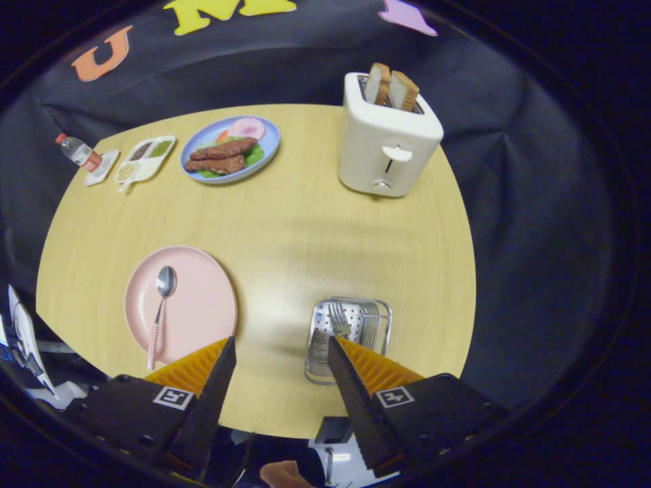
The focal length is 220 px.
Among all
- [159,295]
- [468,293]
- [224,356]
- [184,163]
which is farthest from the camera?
[184,163]

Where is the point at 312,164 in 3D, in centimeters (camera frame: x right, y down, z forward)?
(-1.8, -16.8, 37.7)

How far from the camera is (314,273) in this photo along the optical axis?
30.3 centimetres

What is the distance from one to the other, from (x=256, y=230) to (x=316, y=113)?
36.7cm

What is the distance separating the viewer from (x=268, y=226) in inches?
12.84

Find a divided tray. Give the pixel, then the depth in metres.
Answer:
[146,158], 0.339 metres

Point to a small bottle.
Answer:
(79,152)

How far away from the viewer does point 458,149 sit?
642mm

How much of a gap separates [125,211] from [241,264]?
31.9 cm

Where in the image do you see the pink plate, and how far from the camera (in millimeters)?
[180,303], 262 millimeters

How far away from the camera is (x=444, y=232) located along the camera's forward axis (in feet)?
1.141

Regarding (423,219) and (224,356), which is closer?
(224,356)

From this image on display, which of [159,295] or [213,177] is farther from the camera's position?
[213,177]

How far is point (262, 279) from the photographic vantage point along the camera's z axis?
294 millimetres

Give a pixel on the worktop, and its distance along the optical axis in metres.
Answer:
(282, 224), 0.330 metres

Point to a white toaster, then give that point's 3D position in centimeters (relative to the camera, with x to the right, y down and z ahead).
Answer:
[387,139], at (7.9, -14.1, 22.4)

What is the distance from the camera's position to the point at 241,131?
0.376 metres

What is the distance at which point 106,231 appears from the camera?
29.1 centimetres

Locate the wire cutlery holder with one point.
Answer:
[355, 335]

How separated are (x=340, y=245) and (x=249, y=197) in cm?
17.5

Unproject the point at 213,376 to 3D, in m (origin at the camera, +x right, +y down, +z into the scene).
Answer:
(-0.052, 0.076, 0.078)

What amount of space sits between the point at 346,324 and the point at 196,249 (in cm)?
23.9

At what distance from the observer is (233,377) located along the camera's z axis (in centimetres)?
22.9
